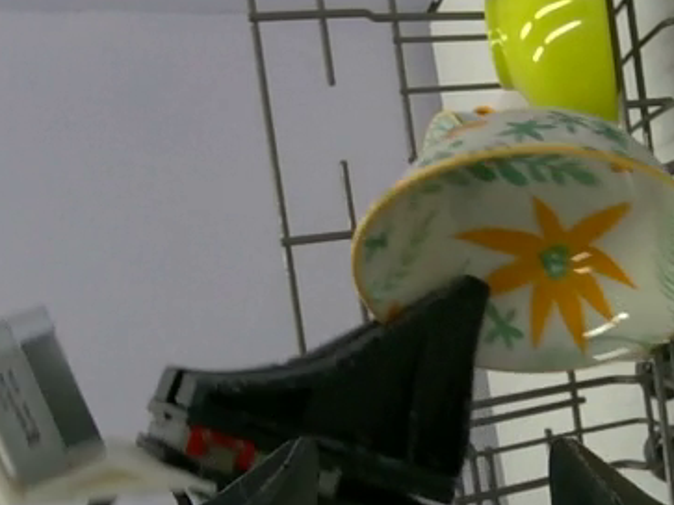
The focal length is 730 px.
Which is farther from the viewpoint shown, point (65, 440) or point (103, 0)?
point (103, 0)

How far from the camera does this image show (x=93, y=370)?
764 mm

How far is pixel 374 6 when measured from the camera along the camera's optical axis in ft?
2.871

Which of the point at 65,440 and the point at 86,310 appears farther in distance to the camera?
the point at 86,310

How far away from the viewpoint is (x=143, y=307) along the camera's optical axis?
78.1 centimetres

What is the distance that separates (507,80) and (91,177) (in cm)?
53.6

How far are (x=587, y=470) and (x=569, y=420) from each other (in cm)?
47.8

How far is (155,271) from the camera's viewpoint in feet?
2.589

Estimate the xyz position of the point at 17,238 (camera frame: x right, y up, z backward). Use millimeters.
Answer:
(-314, 12, -777)

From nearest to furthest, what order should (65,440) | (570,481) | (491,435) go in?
(570,481) < (65,440) < (491,435)

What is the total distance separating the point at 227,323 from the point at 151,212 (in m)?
0.140

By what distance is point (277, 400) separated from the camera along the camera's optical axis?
23.0cm

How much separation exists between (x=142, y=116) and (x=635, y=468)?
609mm

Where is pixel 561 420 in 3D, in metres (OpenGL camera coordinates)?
(0.183, -0.137, -0.572)

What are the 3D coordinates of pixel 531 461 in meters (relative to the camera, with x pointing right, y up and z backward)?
(0.177, -0.191, -0.639)

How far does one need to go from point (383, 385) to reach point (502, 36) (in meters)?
0.205

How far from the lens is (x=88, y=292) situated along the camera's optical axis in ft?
2.549

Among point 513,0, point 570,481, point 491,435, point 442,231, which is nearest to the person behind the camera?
point 570,481

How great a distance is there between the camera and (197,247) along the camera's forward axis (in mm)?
798

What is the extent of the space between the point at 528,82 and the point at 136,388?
0.549m

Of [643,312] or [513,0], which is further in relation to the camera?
[513,0]

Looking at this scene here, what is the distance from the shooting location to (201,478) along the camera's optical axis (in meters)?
0.219

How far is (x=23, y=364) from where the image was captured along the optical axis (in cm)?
20.0
